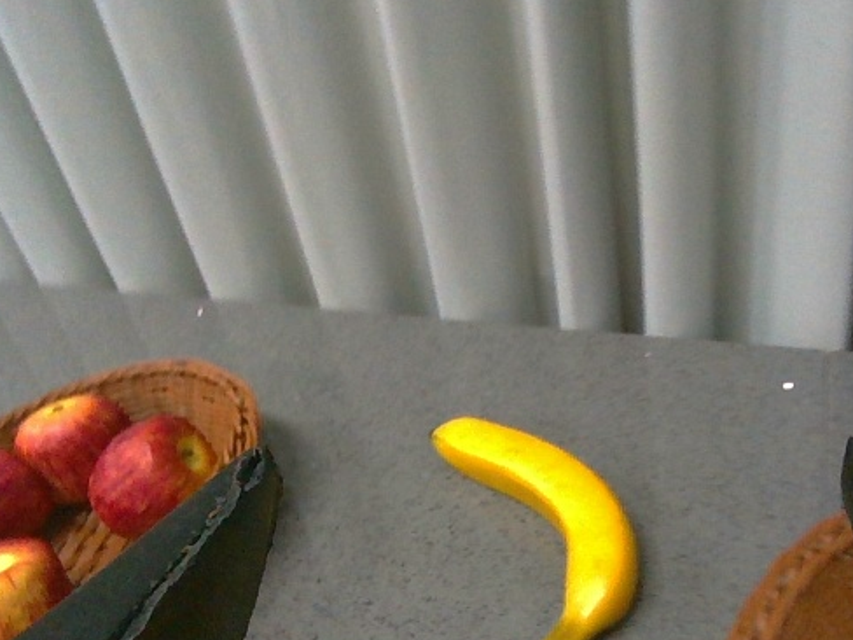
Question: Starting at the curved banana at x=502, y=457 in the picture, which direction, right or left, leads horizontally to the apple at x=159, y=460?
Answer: left

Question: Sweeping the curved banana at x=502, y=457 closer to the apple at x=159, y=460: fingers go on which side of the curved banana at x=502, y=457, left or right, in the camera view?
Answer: right

